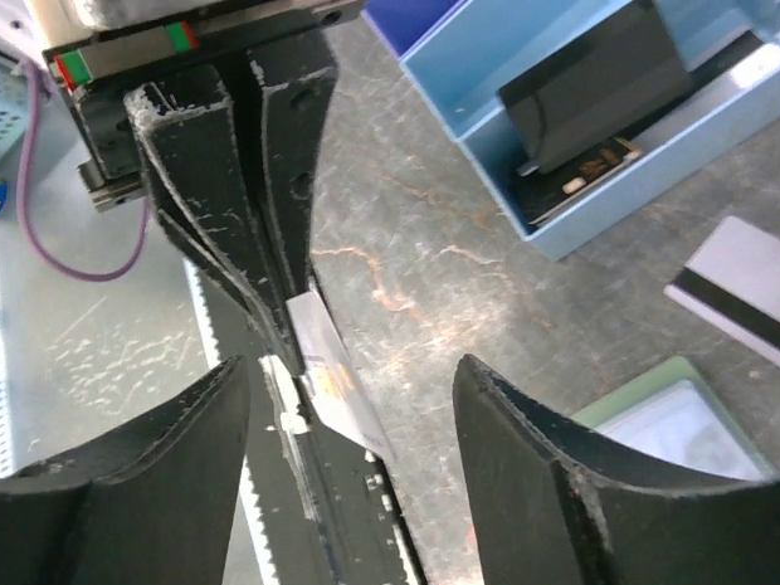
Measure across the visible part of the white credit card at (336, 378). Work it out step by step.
Actual size: about 1.9 cm
Endpoints: (307, 393), (353, 371)
Apparent size = sqrt((353 - 307)^2 + (393 - 371)^2) = 51 px
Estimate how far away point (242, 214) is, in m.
0.16
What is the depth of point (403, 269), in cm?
40.1
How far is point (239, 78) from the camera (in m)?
0.14
